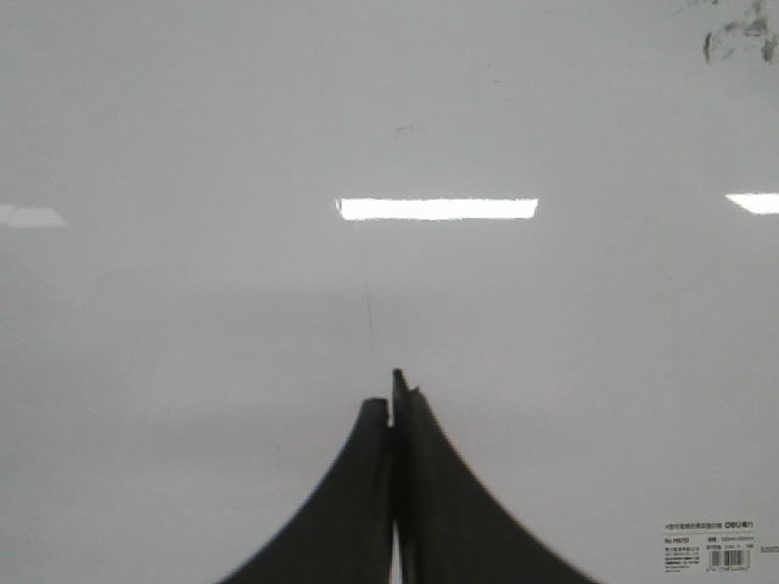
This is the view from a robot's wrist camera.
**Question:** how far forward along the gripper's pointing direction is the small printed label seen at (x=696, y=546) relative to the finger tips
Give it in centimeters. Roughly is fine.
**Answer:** Approximately 17cm

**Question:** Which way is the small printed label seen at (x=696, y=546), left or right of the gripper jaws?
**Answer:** Right

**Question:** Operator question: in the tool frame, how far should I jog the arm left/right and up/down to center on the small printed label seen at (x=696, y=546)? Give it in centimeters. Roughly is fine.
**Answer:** Right by 17cm, down by 19cm

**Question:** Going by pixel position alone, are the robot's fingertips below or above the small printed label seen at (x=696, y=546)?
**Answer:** Above

